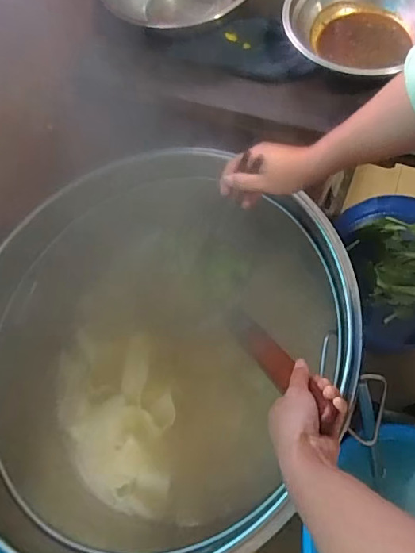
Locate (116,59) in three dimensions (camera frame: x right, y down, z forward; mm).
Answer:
(-145, -360, 703)

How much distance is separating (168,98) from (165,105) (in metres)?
0.014

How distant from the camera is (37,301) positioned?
0.852 meters

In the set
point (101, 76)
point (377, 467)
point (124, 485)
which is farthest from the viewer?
point (377, 467)

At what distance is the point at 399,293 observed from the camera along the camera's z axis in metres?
1.050

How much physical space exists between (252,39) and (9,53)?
36.8 cm

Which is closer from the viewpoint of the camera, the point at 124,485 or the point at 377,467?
the point at 124,485

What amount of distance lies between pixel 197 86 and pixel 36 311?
46.3 cm

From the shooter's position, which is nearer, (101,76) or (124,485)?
(101,76)

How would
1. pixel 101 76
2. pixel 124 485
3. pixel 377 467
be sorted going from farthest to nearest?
pixel 377 467, pixel 124 485, pixel 101 76

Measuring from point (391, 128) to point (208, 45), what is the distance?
387 mm

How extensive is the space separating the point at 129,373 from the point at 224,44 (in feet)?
1.857

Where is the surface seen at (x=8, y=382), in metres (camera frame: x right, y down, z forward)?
(-0.291, 0.140, 0.836)

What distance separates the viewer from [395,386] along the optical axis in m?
1.232

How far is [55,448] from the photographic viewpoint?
2.708 ft

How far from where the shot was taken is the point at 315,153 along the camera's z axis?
1.579ft

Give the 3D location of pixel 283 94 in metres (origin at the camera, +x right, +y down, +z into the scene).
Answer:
(0.116, -0.281, 0.625)

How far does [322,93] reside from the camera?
61.0 cm

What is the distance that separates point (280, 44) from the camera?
0.639 metres

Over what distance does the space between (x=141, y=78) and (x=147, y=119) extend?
65 millimetres

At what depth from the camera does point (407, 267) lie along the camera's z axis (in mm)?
1064

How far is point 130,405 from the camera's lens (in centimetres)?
84.0

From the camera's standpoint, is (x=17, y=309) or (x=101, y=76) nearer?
(x=101, y=76)
